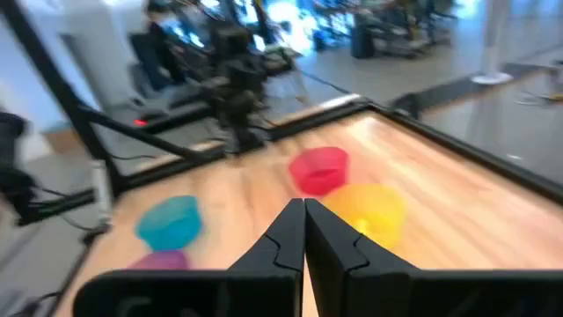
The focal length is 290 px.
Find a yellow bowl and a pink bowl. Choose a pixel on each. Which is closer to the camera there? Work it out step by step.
Yellow bowl: pixel (366, 203), depth ≈ 46.2 cm
Pink bowl: pixel (319, 165), depth ≈ 62.3 cm
Comparison: 46.2 < 62.3
Answer: yellow bowl
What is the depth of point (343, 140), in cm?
73.1
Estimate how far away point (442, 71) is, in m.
3.567
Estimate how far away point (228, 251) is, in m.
0.464
